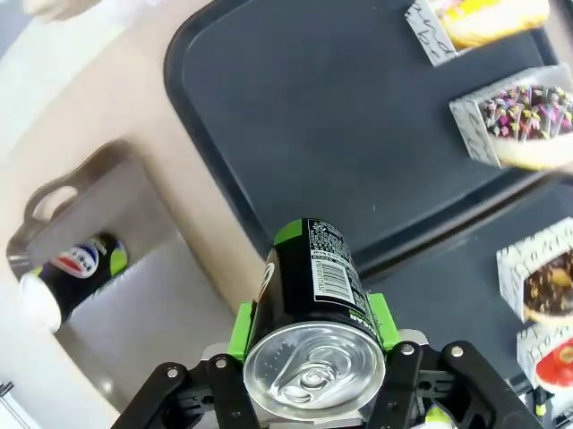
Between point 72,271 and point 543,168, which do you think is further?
point 72,271

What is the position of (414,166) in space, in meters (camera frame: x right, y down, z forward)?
(0.110, -0.045, 0.263)

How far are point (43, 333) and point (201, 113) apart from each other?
1.409 ft

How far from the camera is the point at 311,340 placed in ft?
0.348

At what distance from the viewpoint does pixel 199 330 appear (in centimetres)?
33.4

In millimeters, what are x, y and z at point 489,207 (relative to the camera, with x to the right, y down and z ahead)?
(192, -11, 266)

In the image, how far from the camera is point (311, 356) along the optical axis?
0.349 ft

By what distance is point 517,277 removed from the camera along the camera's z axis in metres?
0.240

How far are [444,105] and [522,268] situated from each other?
164 mm

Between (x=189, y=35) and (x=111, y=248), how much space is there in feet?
0.704

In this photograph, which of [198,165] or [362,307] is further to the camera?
[198,165]

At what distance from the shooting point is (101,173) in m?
0.288

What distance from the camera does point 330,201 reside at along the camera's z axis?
28.0 centimetres

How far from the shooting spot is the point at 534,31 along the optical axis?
0.679 feet

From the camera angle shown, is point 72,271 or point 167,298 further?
point 167,298

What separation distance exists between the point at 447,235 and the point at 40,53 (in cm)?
48.2

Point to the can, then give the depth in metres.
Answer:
(313,305), 0.114 metres

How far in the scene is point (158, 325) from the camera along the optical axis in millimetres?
340
